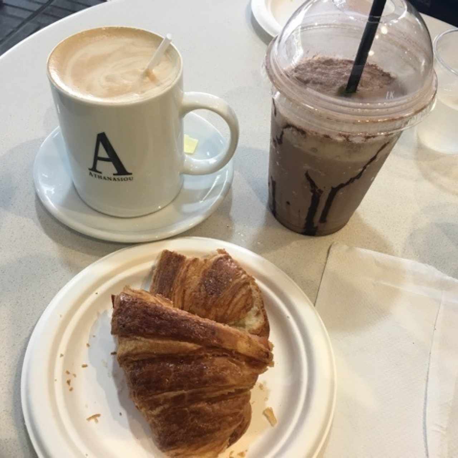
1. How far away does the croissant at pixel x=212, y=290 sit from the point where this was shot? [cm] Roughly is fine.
I'd estimate 45cm.
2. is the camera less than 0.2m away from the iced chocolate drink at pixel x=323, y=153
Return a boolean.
False
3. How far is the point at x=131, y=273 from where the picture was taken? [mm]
Its depth is about 480mm.
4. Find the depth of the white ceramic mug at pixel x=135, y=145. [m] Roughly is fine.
Close to 0.46m.
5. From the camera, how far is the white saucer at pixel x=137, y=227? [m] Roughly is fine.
It's roughly 0.51m from the lens.
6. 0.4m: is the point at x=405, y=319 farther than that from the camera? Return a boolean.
True
